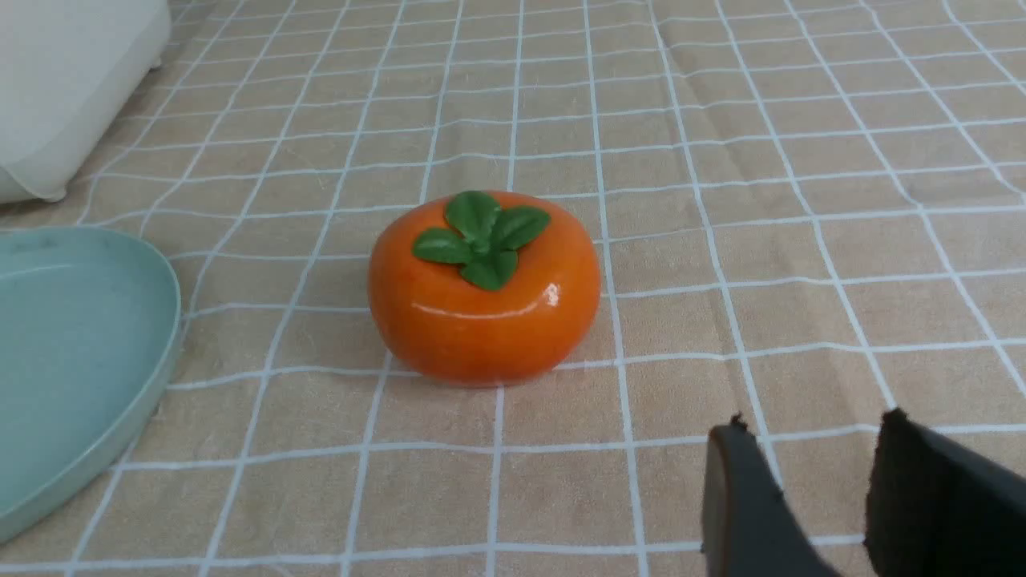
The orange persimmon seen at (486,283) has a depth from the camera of 246 mm.
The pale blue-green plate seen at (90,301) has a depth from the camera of 341 mm.
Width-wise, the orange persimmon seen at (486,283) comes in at 83 mm.
